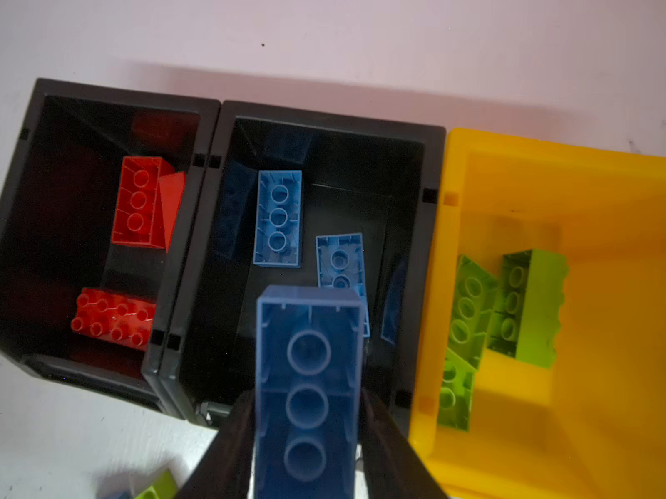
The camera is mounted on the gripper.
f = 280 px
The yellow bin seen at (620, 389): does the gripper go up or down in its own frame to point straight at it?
It's down in the gripper's frame.
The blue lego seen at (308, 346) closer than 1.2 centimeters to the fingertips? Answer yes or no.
No.
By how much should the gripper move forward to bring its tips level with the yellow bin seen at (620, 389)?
About 3.5 centimeters.
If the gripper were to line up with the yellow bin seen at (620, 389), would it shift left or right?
Right, judging by the image.
